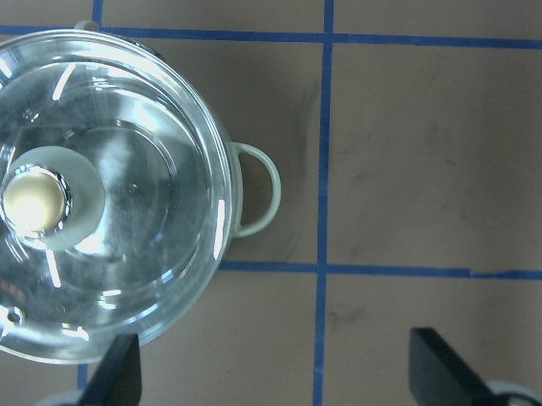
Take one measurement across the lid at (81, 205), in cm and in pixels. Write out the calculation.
Physical size ≈ 24.1 cm
Edge pixels: (81, 31), (81, 361)
Size in pixels = 361 − 31 = 330 px
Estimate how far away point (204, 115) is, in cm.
32.5
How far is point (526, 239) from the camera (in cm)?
45.2
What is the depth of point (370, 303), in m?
0.45
